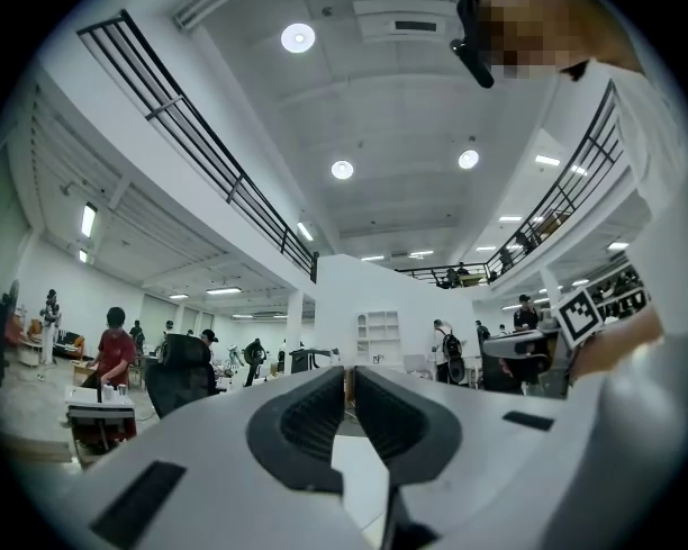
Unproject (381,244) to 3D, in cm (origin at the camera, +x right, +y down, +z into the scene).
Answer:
(181.4, -147.3, 800.3)

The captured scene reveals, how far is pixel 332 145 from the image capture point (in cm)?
397.5

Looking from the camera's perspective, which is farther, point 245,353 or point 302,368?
point 302,368

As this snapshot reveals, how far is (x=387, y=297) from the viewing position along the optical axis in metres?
4.047

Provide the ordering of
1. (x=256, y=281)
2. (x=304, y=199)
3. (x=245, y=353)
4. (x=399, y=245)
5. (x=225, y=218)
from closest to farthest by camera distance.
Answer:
1. (x=245, y=353)
2. (x=225, y=218)
3. (x=256, y=281)
4. (x=304, y=199)
5. (x=399, y=245)

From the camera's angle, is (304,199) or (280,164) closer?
(280,164)

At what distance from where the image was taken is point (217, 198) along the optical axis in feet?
5.803

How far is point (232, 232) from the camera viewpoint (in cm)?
203.7

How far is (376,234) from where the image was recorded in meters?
7.379

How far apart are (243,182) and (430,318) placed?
4.759m

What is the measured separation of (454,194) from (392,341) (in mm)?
5484

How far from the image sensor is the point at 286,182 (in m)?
3.937

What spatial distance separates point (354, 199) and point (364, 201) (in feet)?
1.251

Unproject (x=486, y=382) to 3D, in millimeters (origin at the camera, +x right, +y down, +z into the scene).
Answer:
(1762, 1326, 1493)

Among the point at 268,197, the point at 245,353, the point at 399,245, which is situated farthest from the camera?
the point at 399,245

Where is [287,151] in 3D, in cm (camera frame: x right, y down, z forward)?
(-137.9, -302.5, 351.5)

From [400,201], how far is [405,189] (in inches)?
21.62

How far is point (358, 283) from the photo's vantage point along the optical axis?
14.305 feet

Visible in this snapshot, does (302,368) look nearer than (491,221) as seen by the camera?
Yes

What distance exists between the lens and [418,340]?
11.501 ft

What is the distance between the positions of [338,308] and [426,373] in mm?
2542

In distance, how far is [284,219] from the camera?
3.957 metres

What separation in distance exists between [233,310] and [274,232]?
15.823ft
